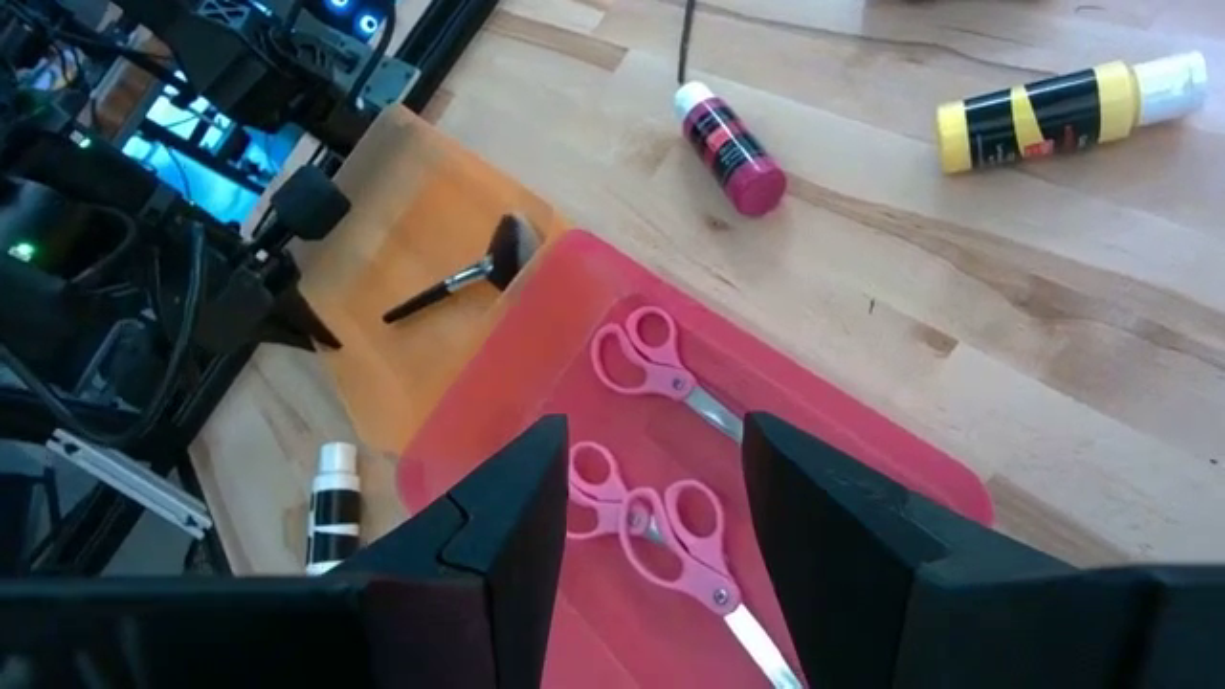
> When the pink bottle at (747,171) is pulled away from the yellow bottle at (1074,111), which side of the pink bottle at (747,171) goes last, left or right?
Right.
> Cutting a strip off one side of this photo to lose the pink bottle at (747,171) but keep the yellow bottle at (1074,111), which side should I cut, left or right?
Left.
